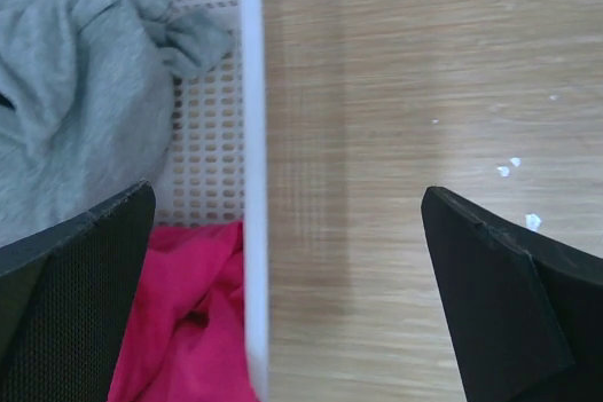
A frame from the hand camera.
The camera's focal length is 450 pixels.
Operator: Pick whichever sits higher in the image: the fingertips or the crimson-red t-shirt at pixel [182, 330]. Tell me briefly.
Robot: The fingertips are higher in the image.
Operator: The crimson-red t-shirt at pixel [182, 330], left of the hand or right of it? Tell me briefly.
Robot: left
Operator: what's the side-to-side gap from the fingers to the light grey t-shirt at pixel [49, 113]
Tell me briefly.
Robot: Maybe 16.4 centimetres left.
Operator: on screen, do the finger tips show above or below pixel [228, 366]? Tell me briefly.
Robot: In the photo, the finger tips are above pixel [228, 366].
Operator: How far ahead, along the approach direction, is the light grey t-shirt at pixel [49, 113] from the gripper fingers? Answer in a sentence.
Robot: The light grey t-shirt at pixel [49, 113] is 12.2 centimetres ahead.
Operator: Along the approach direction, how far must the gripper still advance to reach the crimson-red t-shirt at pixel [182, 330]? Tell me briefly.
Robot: Roughly 0.6 centimetres.
